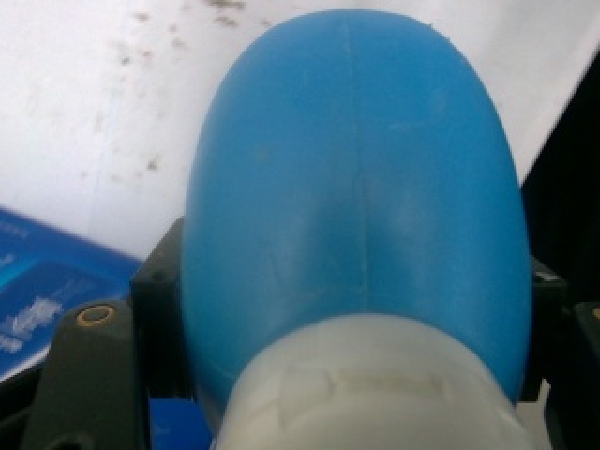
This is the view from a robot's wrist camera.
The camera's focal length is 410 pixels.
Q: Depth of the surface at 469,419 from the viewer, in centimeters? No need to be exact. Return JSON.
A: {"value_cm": 5}
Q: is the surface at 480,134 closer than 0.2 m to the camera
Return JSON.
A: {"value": true}
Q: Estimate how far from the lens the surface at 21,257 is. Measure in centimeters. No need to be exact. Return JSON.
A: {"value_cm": 28}
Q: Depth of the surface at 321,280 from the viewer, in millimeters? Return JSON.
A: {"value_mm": 65}
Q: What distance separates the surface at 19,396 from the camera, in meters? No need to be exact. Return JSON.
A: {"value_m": 0.07}
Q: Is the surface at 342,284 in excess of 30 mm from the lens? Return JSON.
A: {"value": true}
